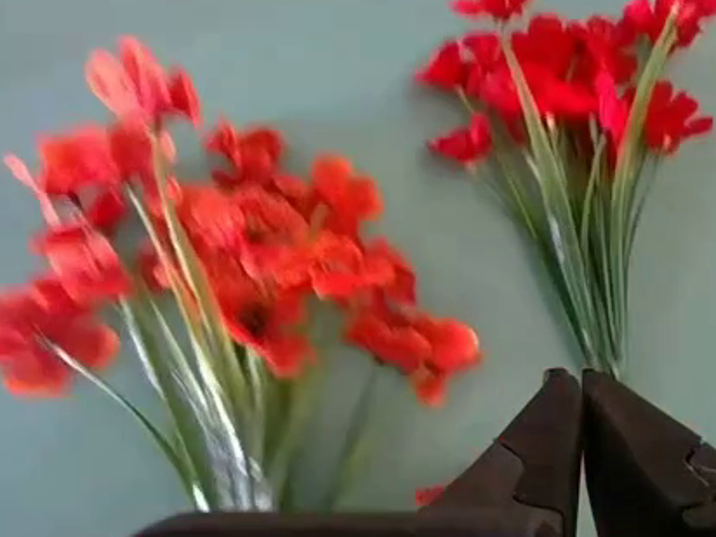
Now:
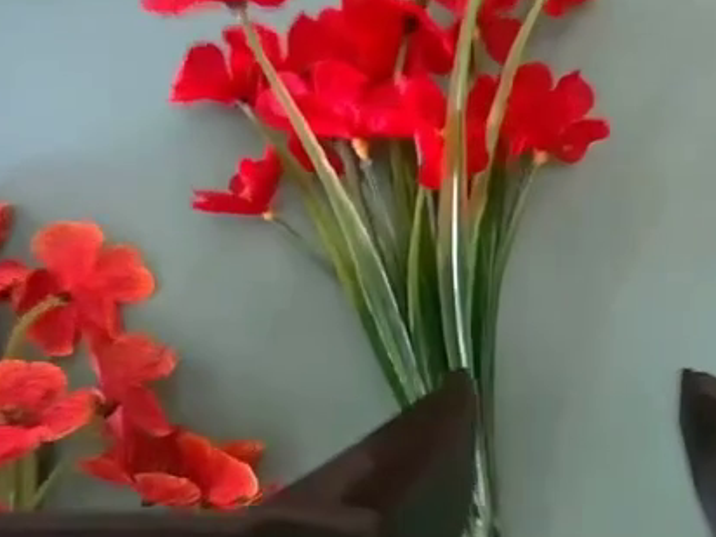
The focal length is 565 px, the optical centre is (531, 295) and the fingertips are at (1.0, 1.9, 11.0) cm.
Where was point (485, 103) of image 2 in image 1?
[629, 103]
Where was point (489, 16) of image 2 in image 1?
[617, 50]
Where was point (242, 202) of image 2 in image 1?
[470, 150]
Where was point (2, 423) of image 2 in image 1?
[339, 271]
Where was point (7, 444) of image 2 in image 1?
[350, 283]
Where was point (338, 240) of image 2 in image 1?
[525, 185]
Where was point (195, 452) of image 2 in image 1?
[426, 321]
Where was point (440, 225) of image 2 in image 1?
[615, 179]
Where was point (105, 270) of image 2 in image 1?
[352, 193]
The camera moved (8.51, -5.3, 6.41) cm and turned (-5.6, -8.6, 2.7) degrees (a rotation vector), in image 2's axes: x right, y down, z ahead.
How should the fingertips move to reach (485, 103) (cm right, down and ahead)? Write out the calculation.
Same point in image 1: (629, 103)
Lens distortion: small
Without the rotation = (629, 103) rotated by (5.6, 8.6, -2.7) degrees = (714, 23)
Shift in x = 714 - 485 = 229 px
Pixels from centre = 714 - 531 = 183 px
Depth = (focal length * move right - pixels from centre * move ahead) / shift = (565 * 8.51 - 183 * 6.41) / 229 = (4808.15 - 1173.03) / 229 = 3635.12 / 229 = 15.9 cm
Right of the camera = (x - centre x) * depth / focal length = (485 - 531) * 15.9 / 565 = -1.3 cm
Down from the camera = (y - centre y) * depth / focal length = (103 - 295) * 15.9 / 565 = -5.4 cm
From the fingertips = (right, down, depth) - fingertips = (-1.3, -5.4, 15.9) - (1.0, 1.9, 11.0) = (-2.3, -7.3, 4.9) cm
Would closing now pinch that exact spot? no
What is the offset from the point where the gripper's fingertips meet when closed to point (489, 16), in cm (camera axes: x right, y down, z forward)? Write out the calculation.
Same point in image 1: (617, 50)
Lens distortion: small
Without the rotation = (617, 50) rotated by (5.6, 8.6, -2.7) degrees = (699, -35)
Shift in x = 699 - 489 = 210 px
Pixels from centre = 699 - 531 = 168 px
Depth = (focal length * move right - pixels from centre * move ahead) / shift = (565 * 8.51 - 168 * 6.41) / 210 = (4808.15 - 1076.88) / 210 = 3731.27 / 210 = 17.8 cm
Right of the camera = (x - centre x) * depth / focal length = (489 - 531) * 17.8 / 565 = -1.3 cm
Down from the camera = (y - centre y) * depth / focal length = (16 - 295) * 17.8 / 565 = -8.8 cm
From the fingertips = (right, down, depth) - fingertips = (-1.3, -8.8, 17.8) - (1.0, 1.9, 11.0) = (-2.3, -10.7, 6.8) cm
Would closing now pinch that exact spot? no
